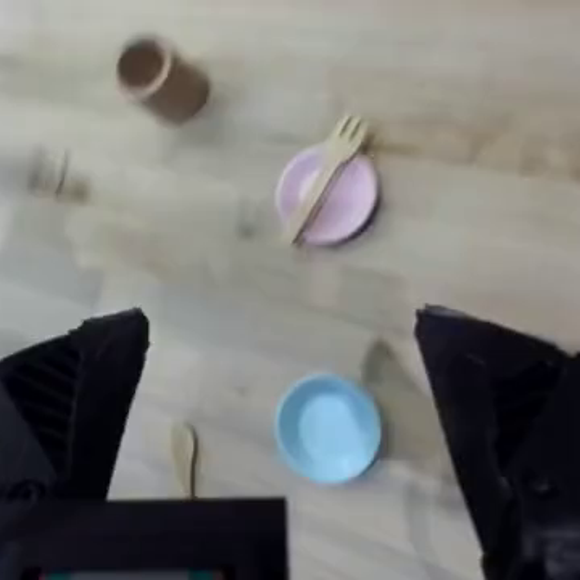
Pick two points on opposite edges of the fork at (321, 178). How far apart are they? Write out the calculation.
Actual size ≈ 11.0 cm
Edges: (285, 236), (359, 118)
Apparent size = √((359 − 285)² + (236 − 118)²) = 139 px
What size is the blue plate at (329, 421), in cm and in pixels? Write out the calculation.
Actual size ≈ 7.6 cm
Edges: (328, 376), (328, 482)
Apparent size = 482 − 376 = 106 px
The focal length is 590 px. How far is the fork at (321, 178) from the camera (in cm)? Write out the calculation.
Depth = focal length × actual size / apparent size = 590 × 11.0 / 139 = 46.7 cm
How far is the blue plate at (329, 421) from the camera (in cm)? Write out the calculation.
Depth = focal length × actual size / apparent size = 590 × 7.6 / 106 = 42.3 cm
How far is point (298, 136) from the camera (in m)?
0.48
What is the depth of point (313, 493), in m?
0.44
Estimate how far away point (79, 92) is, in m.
0.57
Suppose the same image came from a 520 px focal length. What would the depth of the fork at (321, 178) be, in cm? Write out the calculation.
Depth = focal length × actual size / apparent size = 520 × 11.0 / 139 = 41.2 cm
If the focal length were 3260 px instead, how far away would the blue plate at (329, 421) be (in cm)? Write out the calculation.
Depth = focal length × actual size / apparent size = 3260 × 7.6 / 106 = 233.7 cm
